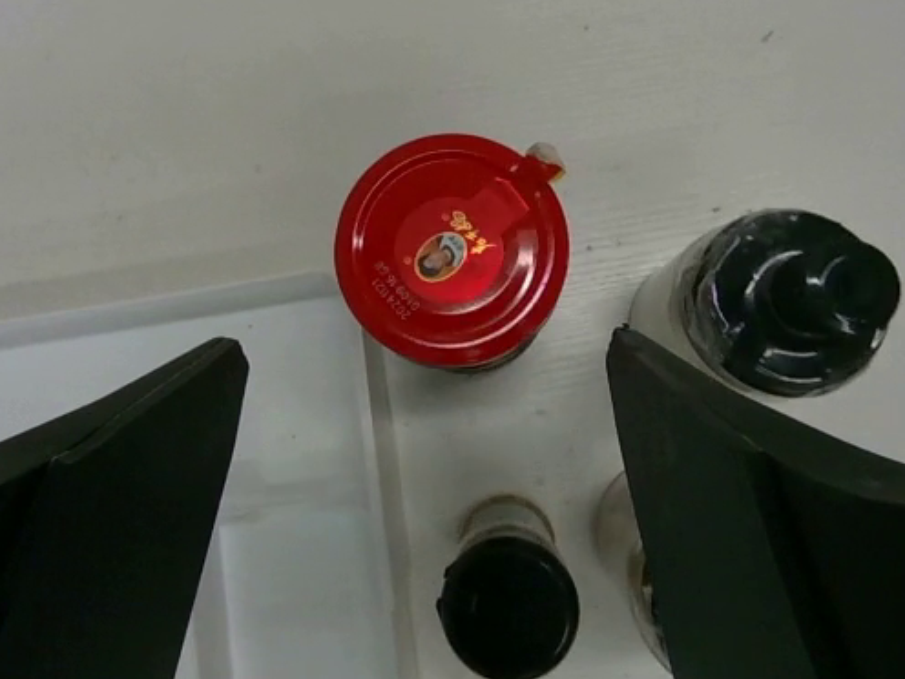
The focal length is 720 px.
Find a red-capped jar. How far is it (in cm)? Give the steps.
Position in the image: (451, 234)
Opposite edges: (336, 236), (566, 266)
Apparent size = sqrt((566 - 336)^2 + (266 - 236)^2) = 232 px
Physical size ≈ 6.5 cm
Depth = focal length * physical size / apparent size = 720 * 6.5 / 232 = 20.2 cm
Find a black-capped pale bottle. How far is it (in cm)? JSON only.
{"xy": [780, 302], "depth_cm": 20.2}
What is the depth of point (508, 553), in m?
0.21
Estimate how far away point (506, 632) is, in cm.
20.8
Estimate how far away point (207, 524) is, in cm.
12.8
